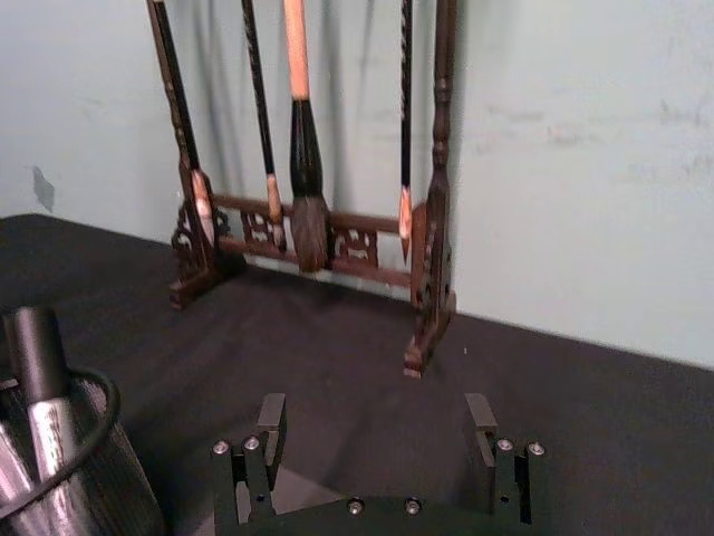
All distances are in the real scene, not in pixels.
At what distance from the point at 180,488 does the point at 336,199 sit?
0.27m

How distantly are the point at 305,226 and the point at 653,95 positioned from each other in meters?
0.25

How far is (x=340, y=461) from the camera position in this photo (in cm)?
27.3

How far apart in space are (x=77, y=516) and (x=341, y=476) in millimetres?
139

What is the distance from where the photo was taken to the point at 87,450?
16.8cm

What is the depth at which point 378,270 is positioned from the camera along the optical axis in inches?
14.52

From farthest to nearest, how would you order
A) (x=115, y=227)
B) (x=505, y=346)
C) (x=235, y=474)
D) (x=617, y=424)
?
(x=115, y=227)
(x=505, y=346)
(x=617, y=424)
(x=235, y=474)

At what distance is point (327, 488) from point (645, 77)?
0.32 meters

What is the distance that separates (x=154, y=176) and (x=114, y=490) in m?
0.45

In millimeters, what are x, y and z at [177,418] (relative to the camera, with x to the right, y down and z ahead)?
(-127, 108, 314)

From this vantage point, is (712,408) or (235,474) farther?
(712,408)

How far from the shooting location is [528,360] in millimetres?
344

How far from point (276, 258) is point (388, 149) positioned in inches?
5.67

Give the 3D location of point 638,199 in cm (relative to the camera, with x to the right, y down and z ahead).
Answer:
(19.6, -4.8, 30.0)

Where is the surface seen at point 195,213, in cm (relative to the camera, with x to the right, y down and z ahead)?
(-15.5, -5.3, 42.9)

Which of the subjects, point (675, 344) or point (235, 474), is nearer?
point (235, 474)

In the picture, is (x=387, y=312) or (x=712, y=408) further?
(x=387, y=312)

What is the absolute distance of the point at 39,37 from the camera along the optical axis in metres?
0.55

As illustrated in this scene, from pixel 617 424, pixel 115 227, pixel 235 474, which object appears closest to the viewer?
pixel 235 474

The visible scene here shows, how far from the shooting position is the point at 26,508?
15.3cm

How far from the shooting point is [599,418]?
289 mm

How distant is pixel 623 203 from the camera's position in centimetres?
30.6

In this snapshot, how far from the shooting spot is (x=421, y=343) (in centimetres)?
34.0
